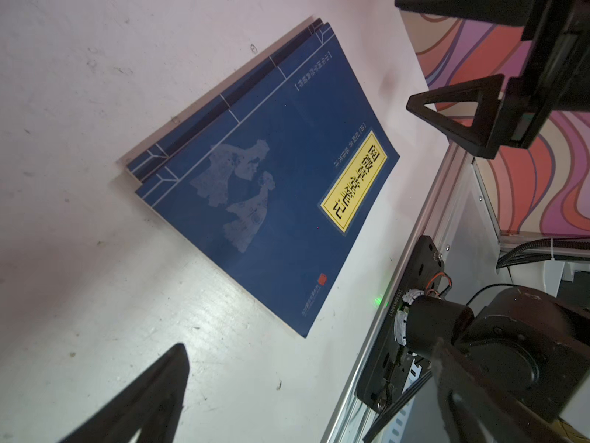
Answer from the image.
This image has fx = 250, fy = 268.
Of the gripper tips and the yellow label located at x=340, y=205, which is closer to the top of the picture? the yellow label located at x=340, y=205
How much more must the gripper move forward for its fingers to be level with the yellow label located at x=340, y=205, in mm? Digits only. 143
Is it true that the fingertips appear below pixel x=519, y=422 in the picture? no
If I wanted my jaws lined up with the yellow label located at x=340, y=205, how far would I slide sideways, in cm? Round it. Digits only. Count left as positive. -3
